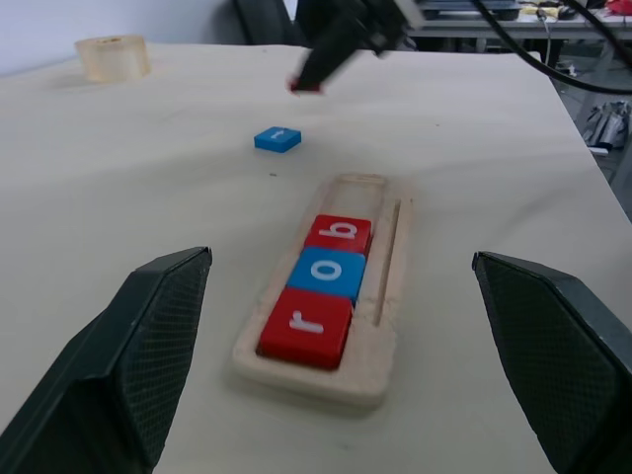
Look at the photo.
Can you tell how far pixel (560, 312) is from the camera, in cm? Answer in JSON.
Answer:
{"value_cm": 6.8}
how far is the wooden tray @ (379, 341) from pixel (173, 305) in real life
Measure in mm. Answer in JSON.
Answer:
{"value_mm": 106}
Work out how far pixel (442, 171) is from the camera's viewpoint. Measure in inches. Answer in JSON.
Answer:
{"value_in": 12.1}
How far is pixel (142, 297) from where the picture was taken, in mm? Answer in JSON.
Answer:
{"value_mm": 68}
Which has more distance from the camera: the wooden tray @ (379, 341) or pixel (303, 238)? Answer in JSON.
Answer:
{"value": "pixel (303, 238)"}
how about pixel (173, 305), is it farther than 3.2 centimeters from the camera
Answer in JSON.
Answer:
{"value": true}
